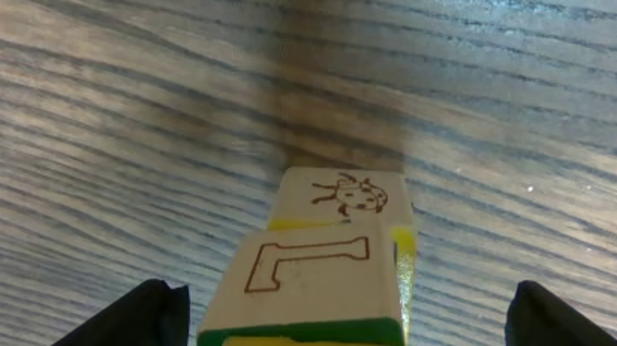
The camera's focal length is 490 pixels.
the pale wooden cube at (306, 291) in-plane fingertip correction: 3 mm left, 19 mm up
